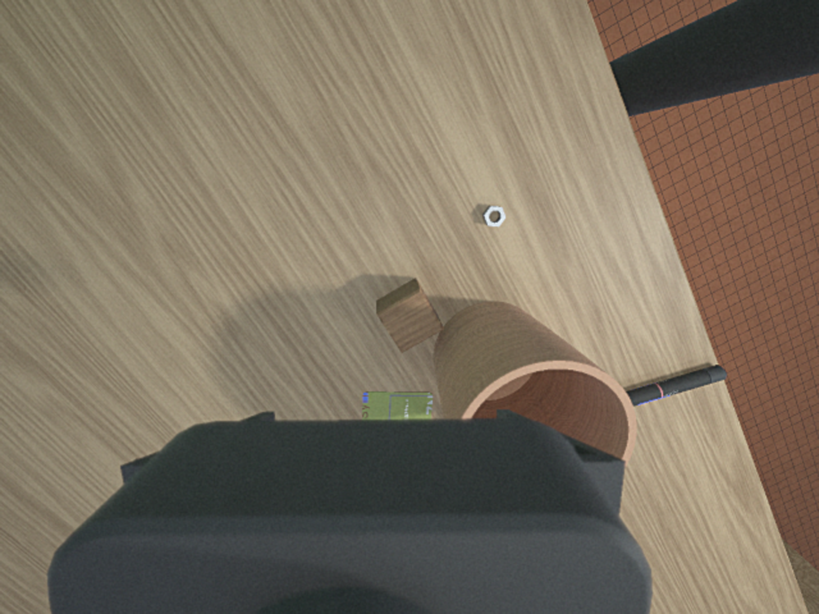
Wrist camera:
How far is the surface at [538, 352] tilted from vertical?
1°
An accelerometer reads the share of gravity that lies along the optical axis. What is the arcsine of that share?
72°
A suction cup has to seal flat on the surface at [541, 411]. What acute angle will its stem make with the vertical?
87°
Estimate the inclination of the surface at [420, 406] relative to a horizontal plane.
0°
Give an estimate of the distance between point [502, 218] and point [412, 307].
3.4in
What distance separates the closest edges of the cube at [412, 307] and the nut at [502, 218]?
2.4in
